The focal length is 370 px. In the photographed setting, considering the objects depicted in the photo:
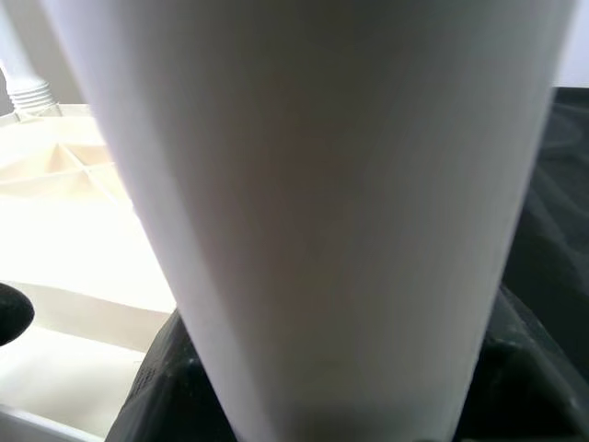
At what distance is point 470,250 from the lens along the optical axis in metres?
0.05

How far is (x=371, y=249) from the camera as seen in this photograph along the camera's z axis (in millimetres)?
50

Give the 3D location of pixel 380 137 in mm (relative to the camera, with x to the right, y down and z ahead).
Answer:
(10, -9, 45)

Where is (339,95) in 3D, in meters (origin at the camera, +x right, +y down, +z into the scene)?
(0.005, -0.014, 0.043)

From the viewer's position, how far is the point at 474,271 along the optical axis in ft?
0.18

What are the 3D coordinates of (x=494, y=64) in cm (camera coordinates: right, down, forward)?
(2.4, -1.8, 4.4)

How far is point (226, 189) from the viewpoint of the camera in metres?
0.05

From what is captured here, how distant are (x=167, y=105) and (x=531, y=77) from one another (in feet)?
0.15

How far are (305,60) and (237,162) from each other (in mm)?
14

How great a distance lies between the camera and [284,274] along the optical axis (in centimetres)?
5.2

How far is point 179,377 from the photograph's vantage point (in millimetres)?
60

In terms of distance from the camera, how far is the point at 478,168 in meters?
0.05

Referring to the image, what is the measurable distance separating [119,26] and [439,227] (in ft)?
0.15

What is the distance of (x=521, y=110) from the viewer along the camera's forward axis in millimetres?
47

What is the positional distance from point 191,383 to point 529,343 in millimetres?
55

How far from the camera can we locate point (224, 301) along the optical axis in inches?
2.23

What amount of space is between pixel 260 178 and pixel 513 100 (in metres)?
0.03
